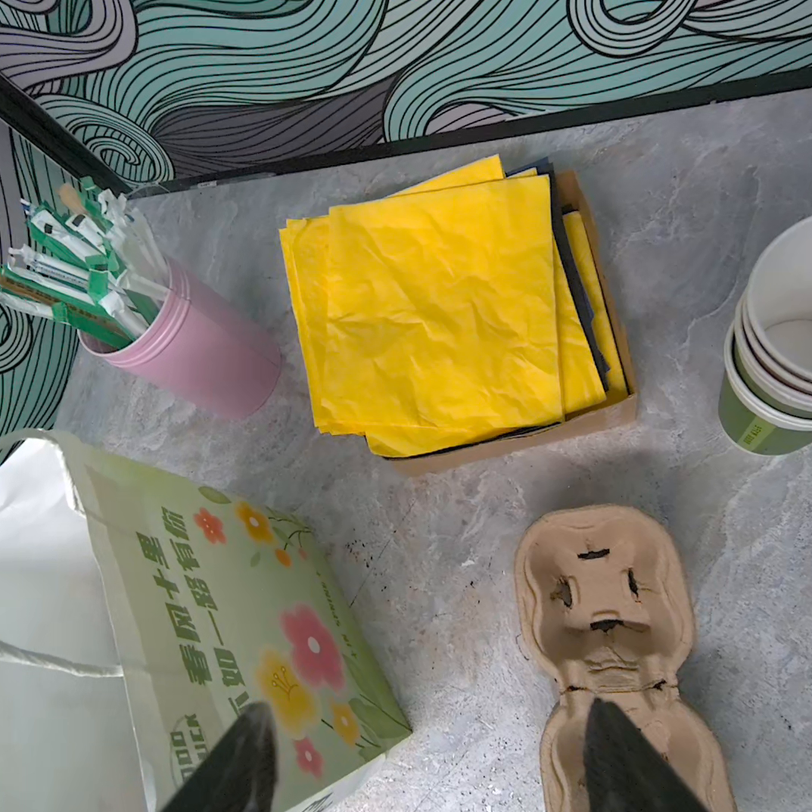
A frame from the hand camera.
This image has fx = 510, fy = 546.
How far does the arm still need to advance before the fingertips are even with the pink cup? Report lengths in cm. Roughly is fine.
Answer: Approx. 39 cm.
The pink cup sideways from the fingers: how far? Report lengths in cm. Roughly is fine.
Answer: 20 cm to the left, approximately.
